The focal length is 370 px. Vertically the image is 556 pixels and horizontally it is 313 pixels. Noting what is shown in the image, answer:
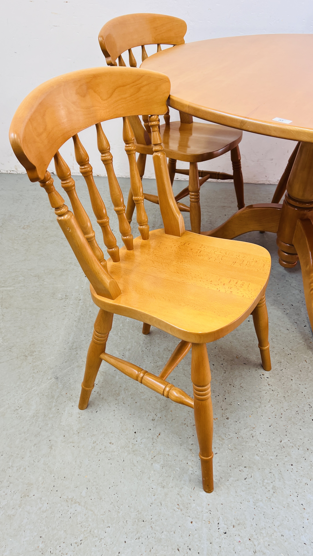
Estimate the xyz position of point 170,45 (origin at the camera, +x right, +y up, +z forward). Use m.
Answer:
(0.10, 1.66, 2.68)

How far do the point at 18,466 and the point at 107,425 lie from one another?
0.97 feet

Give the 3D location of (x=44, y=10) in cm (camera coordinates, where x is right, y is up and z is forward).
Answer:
(-72, 173, 243)

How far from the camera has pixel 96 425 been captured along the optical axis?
1238 mm

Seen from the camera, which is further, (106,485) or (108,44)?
(108,44)

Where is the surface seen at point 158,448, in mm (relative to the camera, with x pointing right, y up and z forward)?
(5, -539, 1165)

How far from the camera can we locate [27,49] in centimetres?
257

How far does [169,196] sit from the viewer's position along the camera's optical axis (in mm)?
1145

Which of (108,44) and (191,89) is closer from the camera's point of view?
(191,89)

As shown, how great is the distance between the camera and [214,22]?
2235 mm

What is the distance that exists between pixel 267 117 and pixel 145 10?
6.08 feet

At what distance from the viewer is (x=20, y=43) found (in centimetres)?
256

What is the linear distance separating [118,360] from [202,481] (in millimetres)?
421

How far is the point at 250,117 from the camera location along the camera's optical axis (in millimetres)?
932

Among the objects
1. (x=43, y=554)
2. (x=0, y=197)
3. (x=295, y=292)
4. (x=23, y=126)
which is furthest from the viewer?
(x=0, y=197)

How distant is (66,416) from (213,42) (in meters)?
1.68

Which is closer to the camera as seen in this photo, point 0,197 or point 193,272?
point 193,272

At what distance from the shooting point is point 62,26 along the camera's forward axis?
2442 millimetres

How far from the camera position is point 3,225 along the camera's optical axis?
2333mm

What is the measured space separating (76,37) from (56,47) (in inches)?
6.5

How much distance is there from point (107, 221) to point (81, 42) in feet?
6.63

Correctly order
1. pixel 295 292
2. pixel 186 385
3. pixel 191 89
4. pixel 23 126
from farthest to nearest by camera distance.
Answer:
pixel 295 292, pixel 186 385, pixel 191 89, pixel 23 126

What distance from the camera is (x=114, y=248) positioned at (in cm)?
109
